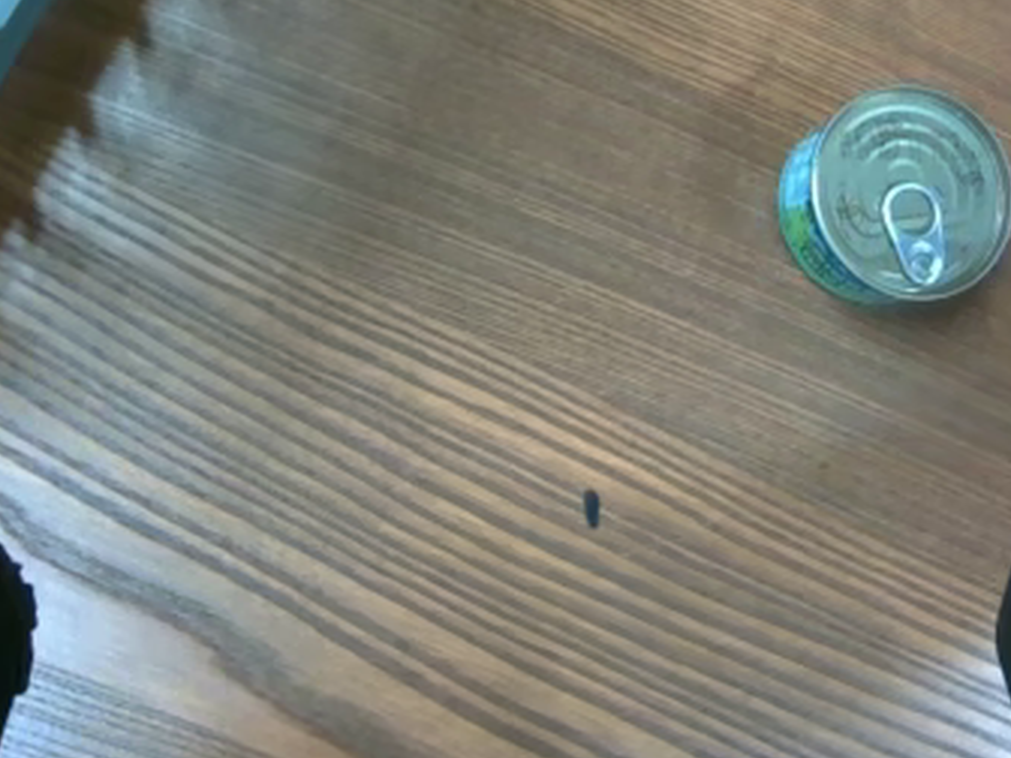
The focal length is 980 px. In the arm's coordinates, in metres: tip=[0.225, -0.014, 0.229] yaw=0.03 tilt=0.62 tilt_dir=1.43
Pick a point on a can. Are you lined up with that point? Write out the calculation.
Can: pixel (898, 184)
Where the gripper would land if lowered vertically: (420, 457)
Error right in the image ≈ 0.161 m
Error up in the image ≈ 0.094 m
Image right, in the arm's axes = (cos(yaw), sin(yaw)) = (cos(0.03), sin(0.03)) = (1.000, 0.030)
Image up, in the arm's axes = (-sin(yaw), cos(yaw)) = (-0.030, 1.000)
Move = error right * image right + error up * image up = 0.161 * (1.000, 0.030) + 0.094 * (-0.030, 1.000) = (0.158, 0.099) m
Target = tip + move = (0.225, -0.014) + (0.158, 0.099) = (0.383, 0.085) m
Length of the move = sqrt(0.158^2 + 0.099^2) = 0.186 m
Lined up (within 0.02 m)? 0.186 >= 0.02, so no
